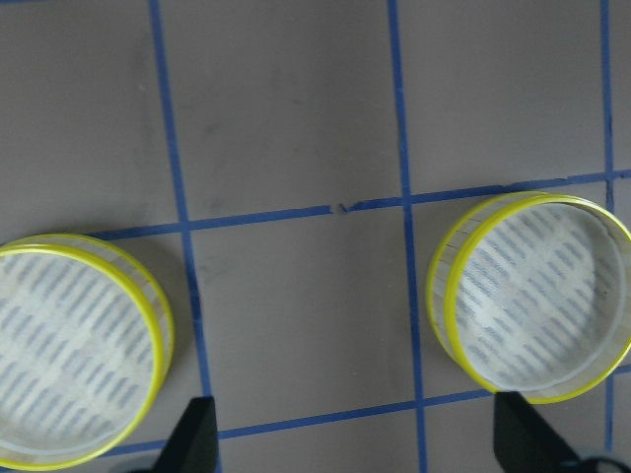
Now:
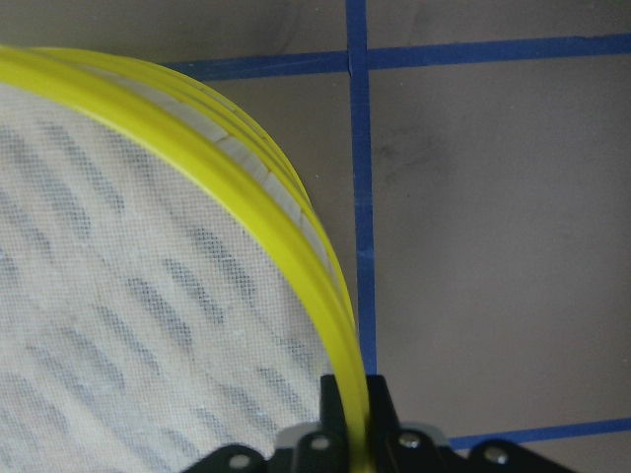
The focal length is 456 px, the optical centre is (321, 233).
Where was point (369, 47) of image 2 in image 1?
[189, 220]
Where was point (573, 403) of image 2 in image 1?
[329, 402]
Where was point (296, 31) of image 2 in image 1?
[152, 215]
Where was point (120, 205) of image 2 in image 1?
[59, 307]
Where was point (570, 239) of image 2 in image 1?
[309, 308]
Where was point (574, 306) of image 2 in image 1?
[318, 345]
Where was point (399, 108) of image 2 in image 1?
[208, 247]
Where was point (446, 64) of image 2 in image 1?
[229, 226]
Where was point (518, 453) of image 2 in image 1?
on the gripper
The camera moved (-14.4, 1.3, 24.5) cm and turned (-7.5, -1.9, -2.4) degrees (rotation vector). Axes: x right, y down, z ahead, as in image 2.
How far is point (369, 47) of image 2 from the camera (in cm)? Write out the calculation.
In image 1: (189, 220)
Lens distortion: small
Corrected for the turn = (189, 220) rotated by (7.5, 1.9, 2.4) degrees = (206, 155)
Parallax in x = 206 - 369 = -163 px
Pixels from centre = 206 - 321 = -115 px
Depth = (focal length * move right - pixels from centre * move ahead) / parallax = (456 * (-14.4) - (-115) * 24.5) / (-163) = (-6566.4 - (-2817.5)) / (-163) = -3748.9 / (-163) = 23.0 cm
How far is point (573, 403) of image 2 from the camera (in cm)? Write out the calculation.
In image 1: (329, 402)
Lens distortion: small
Corrected for the turn = (329, 402) rotated by (7.5, 1.9, 2.4) degrees = (338, 338)
Parallax in x = 338 - 573 = -235 px
Pixels from centre = 338 - 321 = 17 px
Depth = (focal length * move right - pixels from centre * move ahead) / parallax = (456 * (-14.4) - 17 * 24.5) / (-235) = (-6566.4 - 416.5) / (-235) = -6982.9 / (-235) = 29.7 cm
